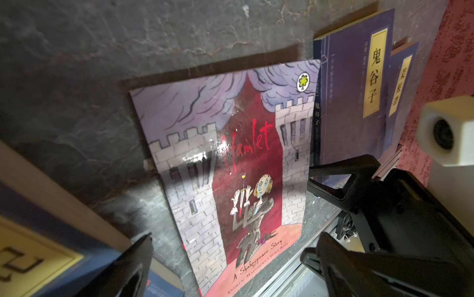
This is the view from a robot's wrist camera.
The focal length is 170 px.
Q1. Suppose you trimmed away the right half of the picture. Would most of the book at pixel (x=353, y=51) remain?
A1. No.

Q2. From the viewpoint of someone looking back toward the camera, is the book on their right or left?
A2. Left.

